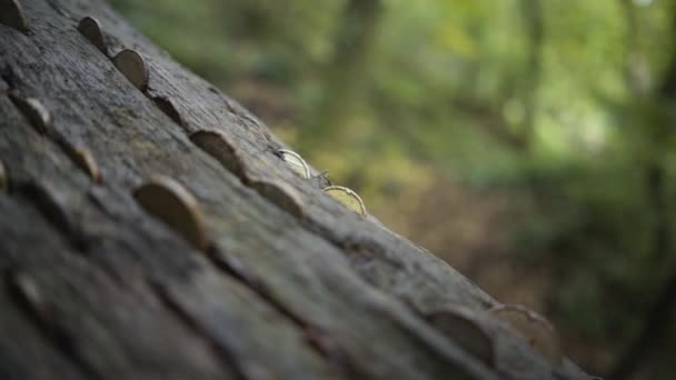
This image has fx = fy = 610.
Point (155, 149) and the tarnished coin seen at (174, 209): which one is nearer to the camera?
The tarnished coin seen at (174, 209).
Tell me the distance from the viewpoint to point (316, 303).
It's about 16.7 cm away.
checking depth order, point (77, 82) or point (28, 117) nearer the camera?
Going with point (28, 117).
